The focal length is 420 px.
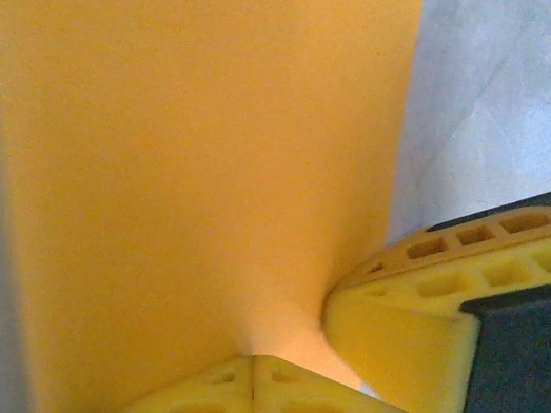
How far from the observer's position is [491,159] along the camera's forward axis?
0.170 metres

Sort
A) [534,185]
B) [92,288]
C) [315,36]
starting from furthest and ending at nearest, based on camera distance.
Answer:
1. [534,185]
2. [315,36]
3. [92,288]

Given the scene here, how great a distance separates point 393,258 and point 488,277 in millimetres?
27

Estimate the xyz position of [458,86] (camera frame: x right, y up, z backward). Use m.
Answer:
(0.056, 0.036, -0.131)

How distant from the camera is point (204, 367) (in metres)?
0.082

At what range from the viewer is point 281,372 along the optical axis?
80 millimetres

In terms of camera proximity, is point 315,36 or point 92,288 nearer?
point 92,288

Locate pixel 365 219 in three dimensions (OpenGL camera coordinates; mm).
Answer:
(24, -4, -111)

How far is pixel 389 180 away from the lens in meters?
0.116

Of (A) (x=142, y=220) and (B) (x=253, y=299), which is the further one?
(B) (x=253, y=299)

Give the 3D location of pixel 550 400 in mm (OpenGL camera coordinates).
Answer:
(53, -38, -81)

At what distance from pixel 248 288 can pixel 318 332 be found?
0.035 m

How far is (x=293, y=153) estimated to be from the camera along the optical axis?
84 millimetres

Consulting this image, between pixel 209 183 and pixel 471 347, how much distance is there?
0.058 meters

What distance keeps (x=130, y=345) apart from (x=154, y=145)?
1.32 inches

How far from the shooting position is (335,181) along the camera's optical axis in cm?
9.6

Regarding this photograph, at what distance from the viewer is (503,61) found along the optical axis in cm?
15.1

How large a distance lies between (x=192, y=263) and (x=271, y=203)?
20 mm

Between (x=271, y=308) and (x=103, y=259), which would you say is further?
(x=271, y=308)

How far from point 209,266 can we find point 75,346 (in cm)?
2.6

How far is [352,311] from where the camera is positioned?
10.0 cm

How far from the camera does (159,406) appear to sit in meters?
0.066

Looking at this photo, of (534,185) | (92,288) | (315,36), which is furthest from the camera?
(534,185)
